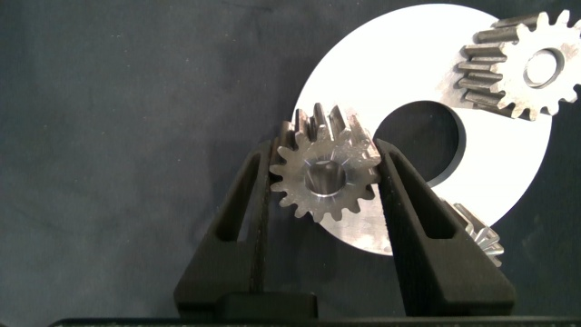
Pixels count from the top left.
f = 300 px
What is the depth value of the white disc @ (381,54)?
=> Depth: 142 mm.
From where the camera is, is pixel (83,143) the more distant one compared to pixel (131,273)?
=> Nope.
Measure how far pixel (131,273) and the white disc @ (381,54) are from each other.
=> 205 mm or so.
